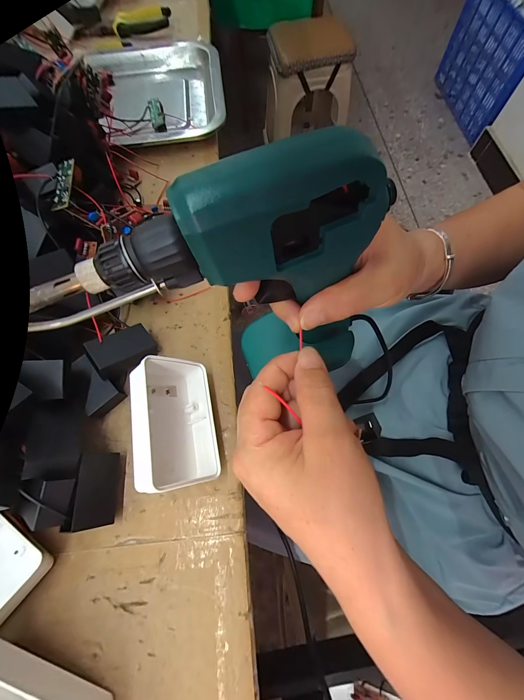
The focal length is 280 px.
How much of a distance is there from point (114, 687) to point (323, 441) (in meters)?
0.21

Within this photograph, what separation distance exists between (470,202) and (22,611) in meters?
1.84

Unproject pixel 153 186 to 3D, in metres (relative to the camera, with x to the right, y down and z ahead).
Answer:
(-0.128, -0.193, 0.333)

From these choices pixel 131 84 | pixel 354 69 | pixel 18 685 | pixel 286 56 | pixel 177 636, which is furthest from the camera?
pixel 354 69

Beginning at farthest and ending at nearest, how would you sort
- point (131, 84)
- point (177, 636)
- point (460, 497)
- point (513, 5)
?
point (513, 5)
point (131, 84)
point (460, 497)
point (177, 636)

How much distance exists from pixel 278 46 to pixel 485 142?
3.750 ft

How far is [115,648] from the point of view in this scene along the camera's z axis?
0.18 m

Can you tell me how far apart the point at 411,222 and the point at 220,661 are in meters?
1.55

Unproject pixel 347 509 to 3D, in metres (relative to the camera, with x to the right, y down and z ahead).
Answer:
(0.037, 0.069, 0.122)

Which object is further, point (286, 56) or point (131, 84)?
point (286, 56)

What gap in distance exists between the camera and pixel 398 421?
1.116ft

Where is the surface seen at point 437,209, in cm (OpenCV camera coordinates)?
(83.3, -66.3, 133.8)

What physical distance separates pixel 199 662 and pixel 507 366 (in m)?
0.27

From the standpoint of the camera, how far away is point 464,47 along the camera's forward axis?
1.47 m

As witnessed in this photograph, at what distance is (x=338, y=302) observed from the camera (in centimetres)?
16.1

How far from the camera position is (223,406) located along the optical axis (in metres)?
0.24

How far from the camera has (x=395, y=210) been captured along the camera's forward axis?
133.7cm

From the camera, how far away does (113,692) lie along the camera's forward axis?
0.17 metres

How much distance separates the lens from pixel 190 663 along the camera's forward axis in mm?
178

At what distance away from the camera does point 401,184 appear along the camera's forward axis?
1.42m

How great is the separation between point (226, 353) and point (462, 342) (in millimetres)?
260

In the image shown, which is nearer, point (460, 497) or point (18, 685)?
point (18, 685)

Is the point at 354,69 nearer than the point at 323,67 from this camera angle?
No
